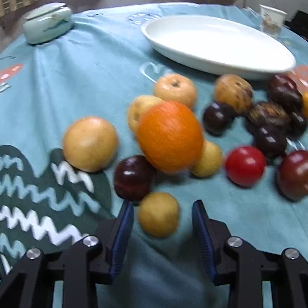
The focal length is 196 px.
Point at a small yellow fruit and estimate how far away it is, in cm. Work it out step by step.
Position in the image: (158, 214)
Opposite edges: (136, 215), (180, 215)
Span in pixels = 180 − 136 = 44 px
Physical span ≈ 2.6 cm
Depth = focal length × physical span ÷ span in pixels = 196 × 2.6 ÷ 44 = 11.6 cm
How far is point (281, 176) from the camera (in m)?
0.127
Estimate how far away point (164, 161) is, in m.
0.113
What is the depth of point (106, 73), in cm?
23.7
